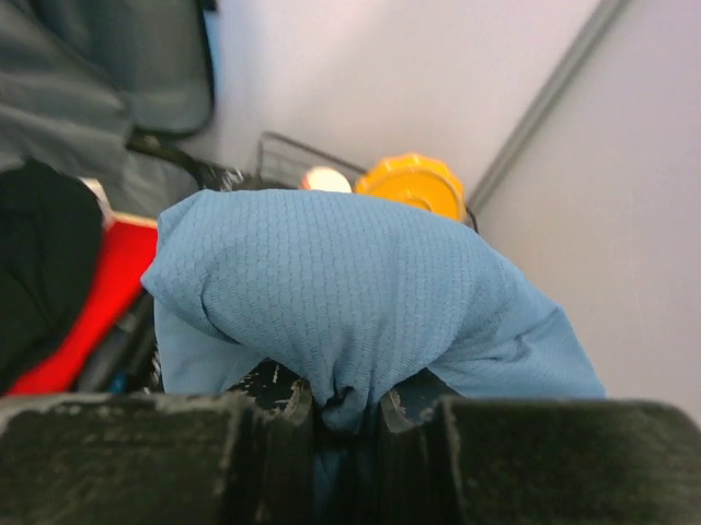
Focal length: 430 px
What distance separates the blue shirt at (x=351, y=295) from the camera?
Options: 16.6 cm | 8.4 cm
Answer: 8.4 cm
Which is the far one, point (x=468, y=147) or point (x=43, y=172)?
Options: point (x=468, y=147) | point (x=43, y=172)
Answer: point (x=468, y=147)
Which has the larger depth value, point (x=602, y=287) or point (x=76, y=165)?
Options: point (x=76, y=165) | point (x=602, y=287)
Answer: point (x=76, y=165)
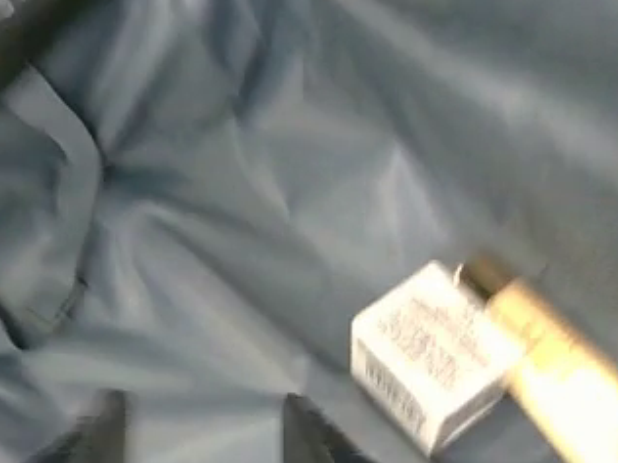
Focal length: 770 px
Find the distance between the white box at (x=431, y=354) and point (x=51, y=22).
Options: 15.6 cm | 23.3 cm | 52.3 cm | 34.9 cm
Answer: 23.3 cm
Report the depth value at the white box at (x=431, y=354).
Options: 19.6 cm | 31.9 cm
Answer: 31.9 cm
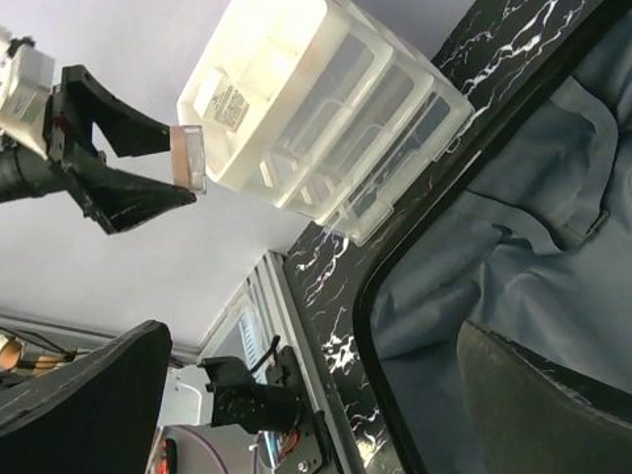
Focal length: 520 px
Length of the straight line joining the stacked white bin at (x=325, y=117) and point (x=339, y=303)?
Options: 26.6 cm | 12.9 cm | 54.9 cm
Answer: 26.6 cm
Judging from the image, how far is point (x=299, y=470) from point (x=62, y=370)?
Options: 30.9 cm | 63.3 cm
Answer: 63.3 cm
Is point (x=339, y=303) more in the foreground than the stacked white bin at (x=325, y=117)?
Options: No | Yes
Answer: No
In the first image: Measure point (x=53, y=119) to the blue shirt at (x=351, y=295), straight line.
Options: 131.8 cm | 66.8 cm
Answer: 66.8 cm
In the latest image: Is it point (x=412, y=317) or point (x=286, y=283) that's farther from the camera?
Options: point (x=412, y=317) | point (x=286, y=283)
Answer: point (x=286, y=283)
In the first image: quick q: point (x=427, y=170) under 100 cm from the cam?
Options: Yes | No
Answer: Yes
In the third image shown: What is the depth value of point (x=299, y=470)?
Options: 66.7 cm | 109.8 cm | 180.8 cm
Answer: 66.7 cm
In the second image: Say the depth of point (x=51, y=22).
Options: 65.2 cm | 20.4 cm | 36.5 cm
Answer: 36.5 cm
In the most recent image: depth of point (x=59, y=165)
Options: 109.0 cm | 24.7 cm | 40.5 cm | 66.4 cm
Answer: 40.5 cm
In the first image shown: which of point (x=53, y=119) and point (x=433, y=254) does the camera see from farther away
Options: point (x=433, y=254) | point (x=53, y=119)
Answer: point (x=53, y=119)
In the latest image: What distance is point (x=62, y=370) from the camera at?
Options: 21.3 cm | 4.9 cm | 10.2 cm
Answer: 10.2 cm
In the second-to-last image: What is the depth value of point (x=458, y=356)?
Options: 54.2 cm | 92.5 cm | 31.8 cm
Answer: 31.8 cm
